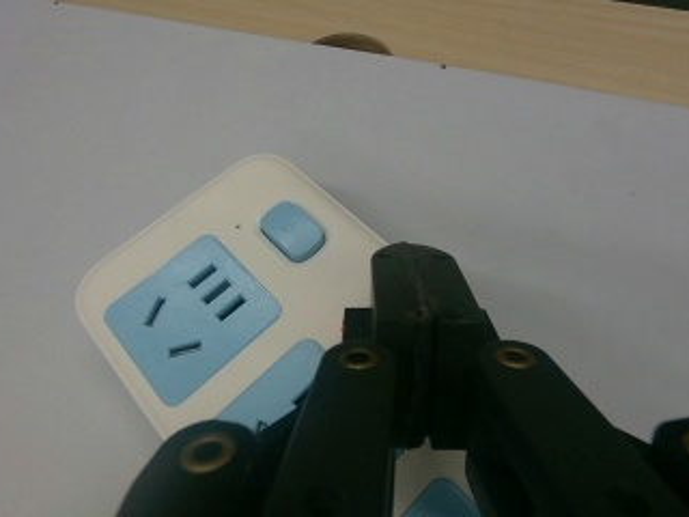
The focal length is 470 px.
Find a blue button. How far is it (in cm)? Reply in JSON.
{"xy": [293, 229], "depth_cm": 12.6}
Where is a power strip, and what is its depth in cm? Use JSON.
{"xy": [192, 313], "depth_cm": 11.7}
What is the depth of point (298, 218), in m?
0.127
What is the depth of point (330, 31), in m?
0.221
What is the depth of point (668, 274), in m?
0.146
